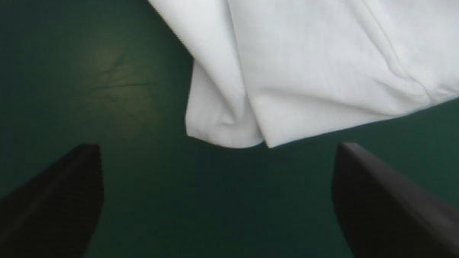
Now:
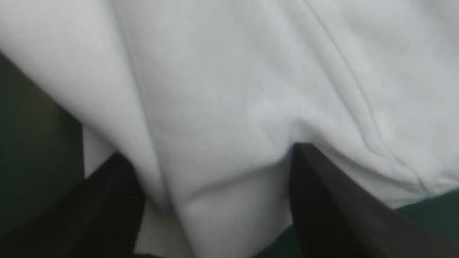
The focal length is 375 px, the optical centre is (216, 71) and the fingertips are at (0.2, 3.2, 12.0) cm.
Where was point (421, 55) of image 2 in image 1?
[424, 8]
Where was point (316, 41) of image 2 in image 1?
[350, 0]
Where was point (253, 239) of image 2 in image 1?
[300, 127]
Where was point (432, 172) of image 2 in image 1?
[434, 85]
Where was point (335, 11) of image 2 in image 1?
out of view
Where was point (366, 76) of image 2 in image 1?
[387, 22]
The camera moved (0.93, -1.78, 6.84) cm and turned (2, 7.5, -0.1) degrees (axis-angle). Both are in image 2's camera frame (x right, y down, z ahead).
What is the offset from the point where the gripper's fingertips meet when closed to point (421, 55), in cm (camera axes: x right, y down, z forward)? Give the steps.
In image 1: (424, 8)
Lens distortion: small
Corrected for the turn = (424, 8) rotated by (-2, -7.5, 0.1) degrees = (363, 25)
Disparity in x = 363 - 421 = -58 px
Pixels from centre = 363 - 216 = 147 px
Depth = (focal length * move right - pixels from centre * move ahead) / disparity = (375 * 0.93 - 147 * 6.84) / (-58) = (348.75 - 1005.48) / (-58) = -656.73 / (-58) = 11.3 cm
Right of the camera = (x - centre x) * depth / focal length = (421 - 216) * 11.3 / 375 = 6.2 cm
Down from the camera = (y - centre y) * depth / focal length = (55 - 71) * 11.3 / 375 = -0.5 cm
Offset = (right, down, depth) - fingertips = (6.2, -0.5, 11.3) - (0.2, 3.2, 12.0) = (6.0, -3.7, -0.7) cm
Between the fingers? no
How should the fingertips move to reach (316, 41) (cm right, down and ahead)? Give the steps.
In image 1: (350, 0)
Lens distortion: small
Corrected for the turn = (350, 0) rotated by (-2, -7.5, 0.1) degrees = (296, 16)
Disparity in y = 16 - 41 = -25 px
Pixels from centre = 16 - 71 = -55 px
Depth = (focal length * move down - pixels from centre * move ahead) / disparity = (375 * (-1.78) - (-55) * 6.84) / (-25) = (-667.5 - (-376.2)) / (-25) = -291.3 / (-25) = 11.7 cm
Right of the camera = (x - centre x) * depth / focal length = (316 - 216) * 11.7 / 375 = 3.1 cm
Down from the camera = (y - centre y) * depth / focal length = (41 - 71) * 11.7 / 375 = -0.9 cm
Offset = (right, down, depth) - fingertips = (3.1, -0.9, 11.7) - (0.2, 3.2, 12.0) = (2.9, -4.1, -0.3) cm
Between the fingers? no
